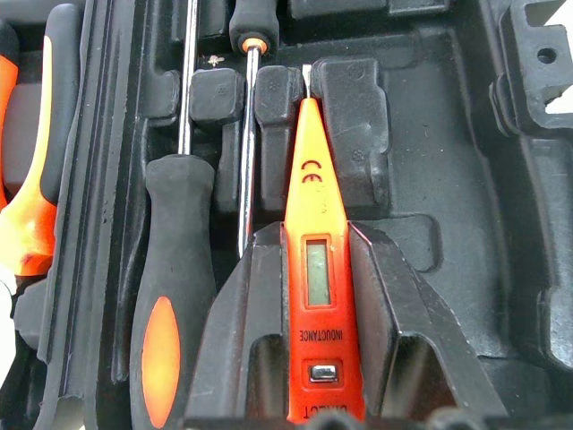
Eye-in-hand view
Prompt: Could you estimate how far the spot at pixel (179, 371) is from the camera? Use a full sentence.
Response: From the viewpoint of this photo, the spot at pixel (179, 371) is 0.098 metres away.

Prompt: Please tell me the depth of the spot at pixel (272, 107) as seen from the camera. Use a full sentence.
Response: The camera's distance to the spot at pixel (272, 107) comes out to 0.118 metres.

Prompt: Along the viewing direction, how far away is the spot at pixel (104, 119)? Use a full sentence.
Response: From the viewpoint of this photo, the spot at pixel (104, 119) is 0.121 metres away.

Prompt: i need the depth for the spot at pixel (528, 23)
Tell me briefly.
Response: The spot at pixel (528, 23) sits 0.108 metres from the camera.

Prompt: What's the distance to the spot at pixel (29, 77) from the camera position? Use a full sentence.
Response: The image puts the spot at pixel (29, 77) at a depth of 0.143 metres.

